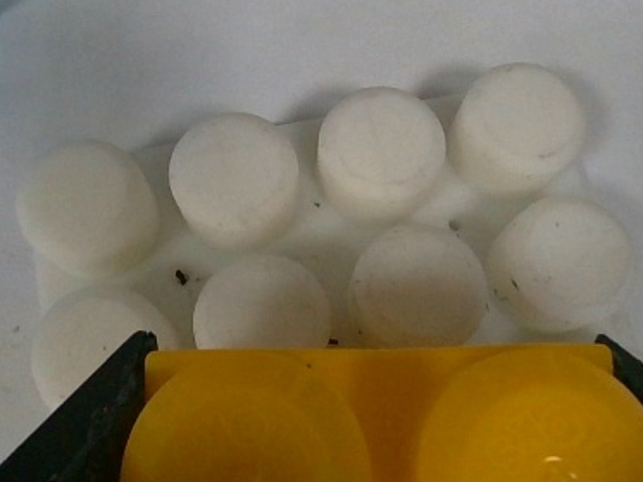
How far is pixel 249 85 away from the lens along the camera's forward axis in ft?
0.556

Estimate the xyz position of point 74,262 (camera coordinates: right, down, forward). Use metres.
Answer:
(-0.048, 0.004, 0.133)

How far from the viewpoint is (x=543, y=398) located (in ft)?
0.236

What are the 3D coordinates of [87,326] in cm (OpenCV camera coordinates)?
(-4.3, 1.6, 12.6)

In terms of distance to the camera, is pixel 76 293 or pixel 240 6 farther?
pixel 240 6

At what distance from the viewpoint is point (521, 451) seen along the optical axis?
70 millimetres

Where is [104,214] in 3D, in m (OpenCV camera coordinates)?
(-0.042, -0.005, 0.132)

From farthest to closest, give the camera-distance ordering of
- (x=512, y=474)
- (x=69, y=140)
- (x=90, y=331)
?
1. (x=69, y=140)
2. (x=90, y=331)
3. (x=512, y=474)

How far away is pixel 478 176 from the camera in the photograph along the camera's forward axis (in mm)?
147

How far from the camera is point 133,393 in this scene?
83 millimetres

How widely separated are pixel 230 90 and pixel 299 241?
0.047 metres

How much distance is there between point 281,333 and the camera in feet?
0.419

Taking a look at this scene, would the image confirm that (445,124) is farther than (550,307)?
Yes

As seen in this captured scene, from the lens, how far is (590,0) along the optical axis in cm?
18.2

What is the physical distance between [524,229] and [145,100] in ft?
0.309

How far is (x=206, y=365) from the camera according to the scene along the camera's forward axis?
0.076m

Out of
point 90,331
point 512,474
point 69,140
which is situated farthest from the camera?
point 69,140

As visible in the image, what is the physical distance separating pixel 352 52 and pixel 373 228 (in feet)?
0.171

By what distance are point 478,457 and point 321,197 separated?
88 mm

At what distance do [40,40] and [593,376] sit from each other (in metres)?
0.152

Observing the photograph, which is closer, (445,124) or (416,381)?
(416,381)

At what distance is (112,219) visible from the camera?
0.132m

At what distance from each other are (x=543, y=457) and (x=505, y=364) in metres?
0.010
